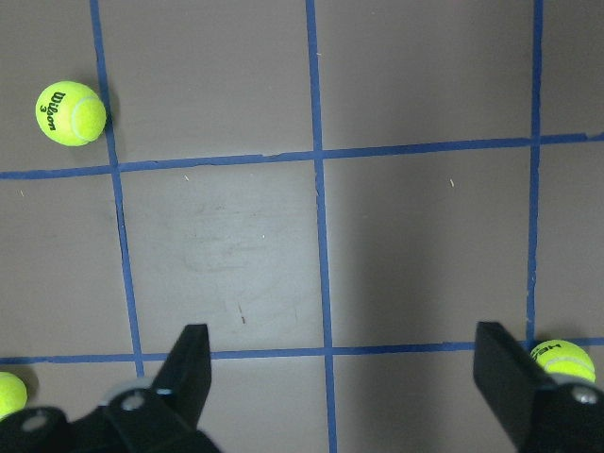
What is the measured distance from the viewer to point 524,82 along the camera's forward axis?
0.482 m

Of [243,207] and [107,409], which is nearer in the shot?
[107,409]

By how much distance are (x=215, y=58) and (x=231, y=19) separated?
4.7cm

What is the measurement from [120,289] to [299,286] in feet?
0.722

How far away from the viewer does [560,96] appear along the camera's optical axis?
18.97 inches

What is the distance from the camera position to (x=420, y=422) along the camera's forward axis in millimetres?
530

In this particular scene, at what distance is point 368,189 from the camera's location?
50.4 cm

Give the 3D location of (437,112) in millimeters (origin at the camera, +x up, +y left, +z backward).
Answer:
(129, -149, -490)

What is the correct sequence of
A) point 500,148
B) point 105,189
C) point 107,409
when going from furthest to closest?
point 105,189
point 500,148
point 107,409

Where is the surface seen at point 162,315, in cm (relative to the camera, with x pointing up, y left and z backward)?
(-10.7, 17.4, -53.7)

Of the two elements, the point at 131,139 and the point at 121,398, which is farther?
the point at 131,139

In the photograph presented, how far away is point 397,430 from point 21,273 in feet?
1.648

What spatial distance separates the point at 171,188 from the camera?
51.8 centimetres

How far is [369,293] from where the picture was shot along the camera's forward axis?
517 mm

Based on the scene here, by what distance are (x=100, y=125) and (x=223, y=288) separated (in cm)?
23.0

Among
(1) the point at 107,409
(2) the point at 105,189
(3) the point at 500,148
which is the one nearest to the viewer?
(1) the point at 107,409

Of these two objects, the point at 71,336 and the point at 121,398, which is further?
the point at 71,336

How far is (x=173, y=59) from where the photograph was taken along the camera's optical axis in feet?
1.639

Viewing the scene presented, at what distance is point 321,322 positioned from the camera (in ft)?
1.722

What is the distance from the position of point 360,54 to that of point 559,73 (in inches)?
8.64

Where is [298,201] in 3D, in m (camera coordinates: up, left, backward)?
(0.031, 0.007, -0.510)

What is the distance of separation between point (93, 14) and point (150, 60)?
8.3 centimetres

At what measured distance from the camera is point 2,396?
0.520 metres
